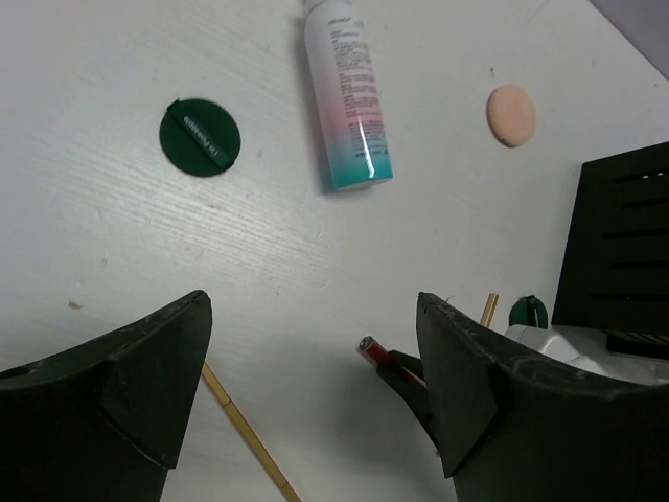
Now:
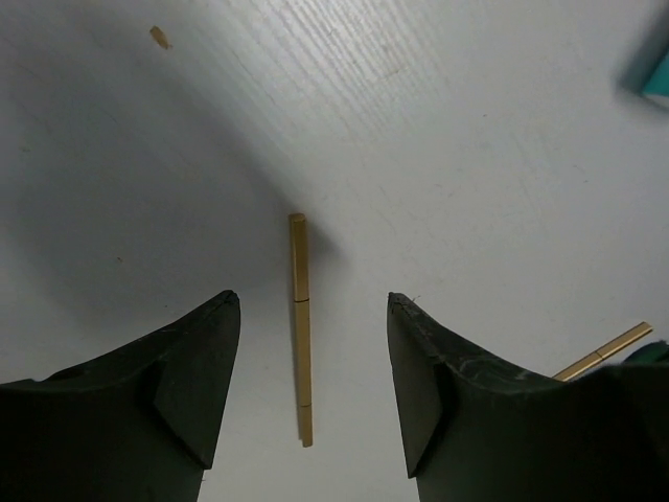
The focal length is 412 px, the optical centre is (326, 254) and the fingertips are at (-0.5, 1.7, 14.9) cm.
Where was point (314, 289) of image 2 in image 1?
[230, 391]
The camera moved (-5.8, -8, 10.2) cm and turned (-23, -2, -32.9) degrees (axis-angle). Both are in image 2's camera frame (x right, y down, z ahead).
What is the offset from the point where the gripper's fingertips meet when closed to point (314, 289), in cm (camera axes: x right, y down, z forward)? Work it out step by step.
In image 1: (230, 391)
Lens distortion: small
Corrected for the turn = (230, 391) rotated by (23, 2, 32.9) degrees = (235, 162)
Shift in y = 162 - 289 = -127 px
Pixels from centre = 162 - 254 = -92 px
Depth = (focal length * move down - pixels from centre * move ahead) / shift = (412 * (-8) - (-92) * 10.2) / (-127) = (-3296 - (-938.4)) / (-127) = -2357.6 / (-127) = 18.6 cm
Right of the camera = (x - centre x) * depth / focal length = (314 - 326) * 18.6 / 412 = -0.5 cm
Down from the camera = (y - centre y) * depth / focal length = (289 - 254) * 18.6 / 412 = 1.6 cm
Offset = (right, down, depth) - fingertips = (-0.5, 1.6, 18.6) - (-0.5, 1.7, 14.9) = (0.0, -0.1, 3.7) cm
Between the fingers? no
